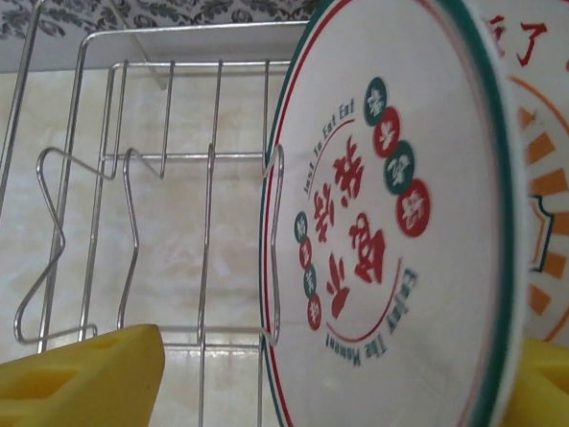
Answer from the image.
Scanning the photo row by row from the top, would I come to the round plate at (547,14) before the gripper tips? Yes.
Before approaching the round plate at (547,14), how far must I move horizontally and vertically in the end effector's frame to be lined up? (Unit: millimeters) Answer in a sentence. Shift 67 mm right and 74 mm up.
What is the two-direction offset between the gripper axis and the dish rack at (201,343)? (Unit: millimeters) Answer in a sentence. It needs 63 mm left and 104 mm down.
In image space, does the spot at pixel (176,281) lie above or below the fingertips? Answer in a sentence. The spot at pixel (176,281) appears above the fingertips in the photo.
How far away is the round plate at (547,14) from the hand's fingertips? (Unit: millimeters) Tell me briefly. roughly 110 mm
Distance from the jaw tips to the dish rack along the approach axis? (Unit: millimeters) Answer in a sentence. That'd be 99 mm.
